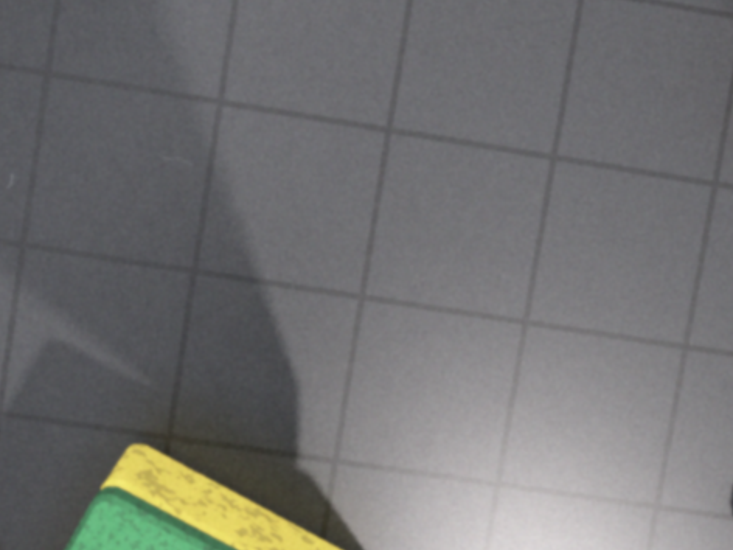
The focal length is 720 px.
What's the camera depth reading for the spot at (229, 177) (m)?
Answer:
About 0.153 m from the camera.
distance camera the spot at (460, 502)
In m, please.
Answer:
0.166 m.
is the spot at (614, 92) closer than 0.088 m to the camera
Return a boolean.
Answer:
false
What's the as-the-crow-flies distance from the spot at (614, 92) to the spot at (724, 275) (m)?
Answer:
Best guess: 0.048 m.
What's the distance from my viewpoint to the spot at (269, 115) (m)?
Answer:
About 0.153 m.
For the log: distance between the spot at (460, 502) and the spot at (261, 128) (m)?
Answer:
About 0.094 m.
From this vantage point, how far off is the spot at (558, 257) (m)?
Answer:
I'd say 0.162 m.
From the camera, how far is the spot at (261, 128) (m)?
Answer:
Around 0.153 m.
